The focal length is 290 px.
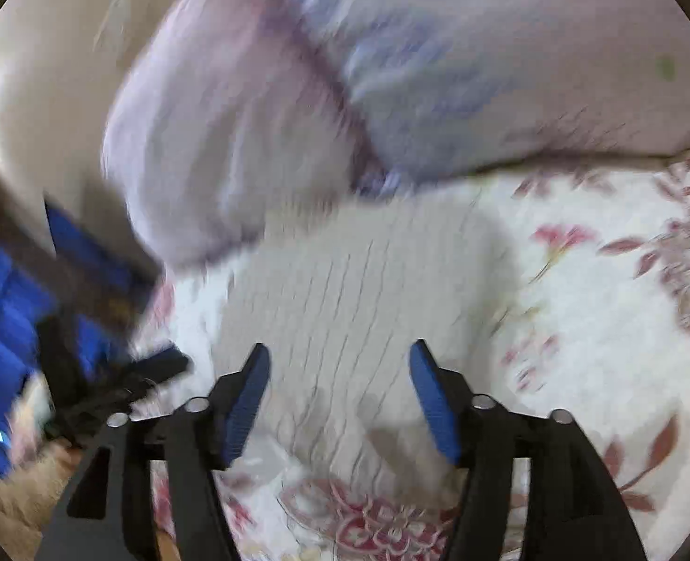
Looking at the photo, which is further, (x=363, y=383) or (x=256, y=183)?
(x=256, y=183)

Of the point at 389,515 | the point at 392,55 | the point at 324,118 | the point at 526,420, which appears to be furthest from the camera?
the point at 324,118

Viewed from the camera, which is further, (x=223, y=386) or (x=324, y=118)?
(x=324, y=118)

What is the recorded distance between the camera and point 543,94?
0.143m

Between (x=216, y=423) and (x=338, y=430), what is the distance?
12.1 cm

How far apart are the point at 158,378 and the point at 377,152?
282 millimetres

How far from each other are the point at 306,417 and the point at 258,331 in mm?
106

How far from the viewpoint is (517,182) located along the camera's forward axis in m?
0.198

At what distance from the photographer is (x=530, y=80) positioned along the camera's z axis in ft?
0.457

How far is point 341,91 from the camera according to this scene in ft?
0.742

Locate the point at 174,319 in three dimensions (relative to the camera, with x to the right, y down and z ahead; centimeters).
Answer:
(-26.5, 6.2, 38.6)

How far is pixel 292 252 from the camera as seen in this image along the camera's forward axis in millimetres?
297

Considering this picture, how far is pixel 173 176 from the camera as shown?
0.969 ft

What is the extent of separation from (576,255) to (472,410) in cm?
14.2

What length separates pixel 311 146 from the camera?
0.261 meters

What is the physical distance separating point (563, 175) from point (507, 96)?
0.079m

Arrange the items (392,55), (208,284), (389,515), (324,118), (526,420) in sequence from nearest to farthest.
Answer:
(526,420) → (389,515) → (392,55) → (324,118) → (208,284)

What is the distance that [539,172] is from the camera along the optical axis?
0.189 m

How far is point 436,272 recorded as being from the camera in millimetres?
196

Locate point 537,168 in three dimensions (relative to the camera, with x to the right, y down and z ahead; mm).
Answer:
(168, -95, 193)

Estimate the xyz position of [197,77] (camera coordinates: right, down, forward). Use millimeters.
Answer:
(-146, -202, 203)

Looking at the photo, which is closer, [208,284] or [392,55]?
[392,55]

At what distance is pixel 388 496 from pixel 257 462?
0.108 meters
